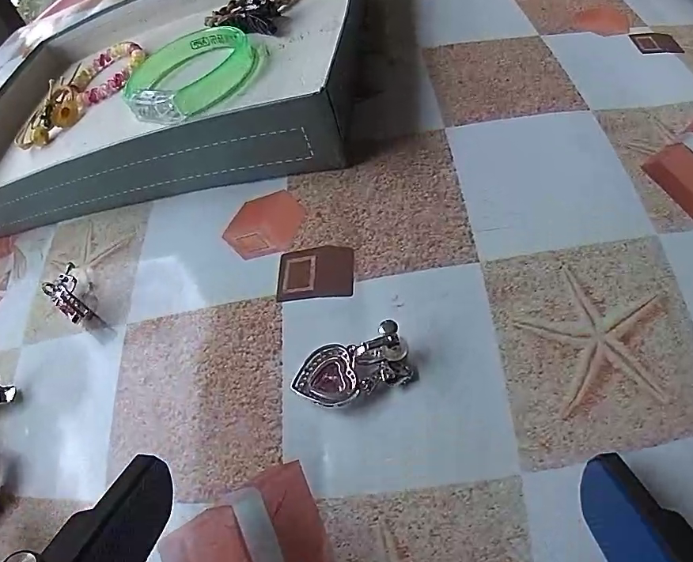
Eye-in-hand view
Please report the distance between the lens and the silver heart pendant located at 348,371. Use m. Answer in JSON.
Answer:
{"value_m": 0.132}
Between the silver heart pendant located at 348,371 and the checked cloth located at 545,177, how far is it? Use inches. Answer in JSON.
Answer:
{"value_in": 3.8}
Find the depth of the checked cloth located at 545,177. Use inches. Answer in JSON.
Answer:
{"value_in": 6.3}
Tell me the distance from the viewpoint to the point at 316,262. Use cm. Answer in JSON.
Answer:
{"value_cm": 16.2}
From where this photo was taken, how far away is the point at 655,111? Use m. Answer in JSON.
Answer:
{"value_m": 0.165}
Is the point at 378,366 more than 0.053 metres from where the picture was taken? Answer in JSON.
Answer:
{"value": true}
